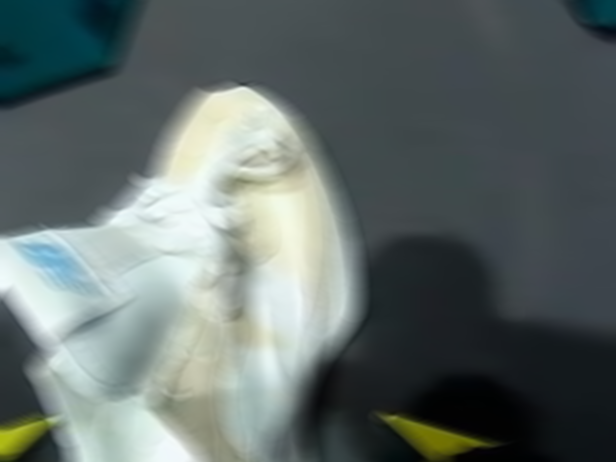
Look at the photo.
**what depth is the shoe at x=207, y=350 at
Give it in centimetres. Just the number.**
14.5

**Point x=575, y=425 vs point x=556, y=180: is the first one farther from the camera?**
Nope

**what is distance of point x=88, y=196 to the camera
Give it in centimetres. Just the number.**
31.9

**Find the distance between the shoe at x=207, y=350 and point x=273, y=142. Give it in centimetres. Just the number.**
10.6

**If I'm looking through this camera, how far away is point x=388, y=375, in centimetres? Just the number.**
22.0

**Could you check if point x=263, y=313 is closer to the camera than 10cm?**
Nope

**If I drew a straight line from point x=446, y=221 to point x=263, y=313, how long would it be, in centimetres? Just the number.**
11.8

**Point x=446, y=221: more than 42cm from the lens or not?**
Nope

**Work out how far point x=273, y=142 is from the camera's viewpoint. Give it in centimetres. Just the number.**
20.7

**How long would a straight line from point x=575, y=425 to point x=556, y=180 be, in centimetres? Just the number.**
13.2

